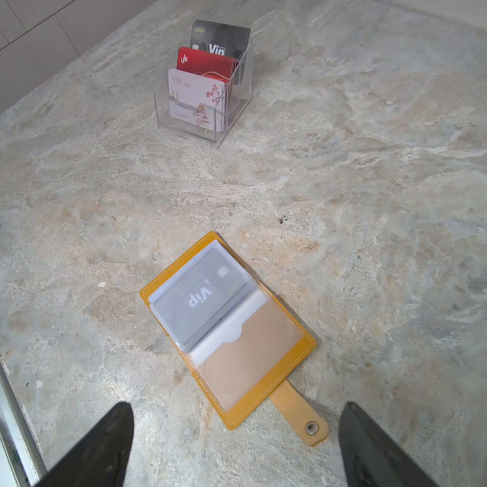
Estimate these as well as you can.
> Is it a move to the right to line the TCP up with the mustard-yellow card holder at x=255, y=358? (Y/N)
Y.
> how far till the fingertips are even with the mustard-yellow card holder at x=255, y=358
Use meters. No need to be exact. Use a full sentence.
Along where the gripper points, the separation between its tips and the mustard-yellow card holder at x=255, y=358 is 0.12m.
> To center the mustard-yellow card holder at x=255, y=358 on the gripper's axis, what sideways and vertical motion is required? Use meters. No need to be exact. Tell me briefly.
You'd move 0.03m right and 0.10m down.
